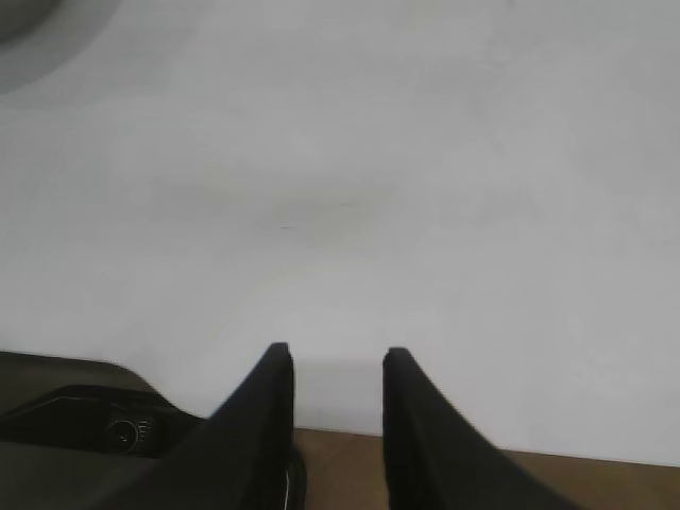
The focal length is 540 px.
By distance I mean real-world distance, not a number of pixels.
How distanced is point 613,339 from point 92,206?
0.30 metres

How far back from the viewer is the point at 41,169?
32.1 cm

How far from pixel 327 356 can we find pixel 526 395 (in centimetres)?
10.8

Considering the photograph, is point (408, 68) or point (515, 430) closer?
point (515, 430)

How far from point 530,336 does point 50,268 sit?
0.878ft

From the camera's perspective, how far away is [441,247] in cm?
31.0

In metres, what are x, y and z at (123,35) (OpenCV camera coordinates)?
(-0.136, -0.129, 0.342)

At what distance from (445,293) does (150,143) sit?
19.4 centimetres

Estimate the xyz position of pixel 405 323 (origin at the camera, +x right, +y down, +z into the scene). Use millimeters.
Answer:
(34, 44, 300)

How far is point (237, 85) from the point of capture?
335 millimetres

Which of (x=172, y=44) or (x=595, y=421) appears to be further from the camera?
(x=172, y=44)

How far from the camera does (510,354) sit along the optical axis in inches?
11.67

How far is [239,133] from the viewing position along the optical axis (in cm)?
32.7

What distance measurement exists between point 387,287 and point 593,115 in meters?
0.16

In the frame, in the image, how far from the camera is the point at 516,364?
29.5 cm

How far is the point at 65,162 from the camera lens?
0.32 meters

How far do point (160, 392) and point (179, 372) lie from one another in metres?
0.01

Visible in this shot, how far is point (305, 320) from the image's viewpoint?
0.30 metres

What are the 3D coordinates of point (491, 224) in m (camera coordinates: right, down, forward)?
(0.085, -0.011, 0.314)

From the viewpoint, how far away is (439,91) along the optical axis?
33.4 cm
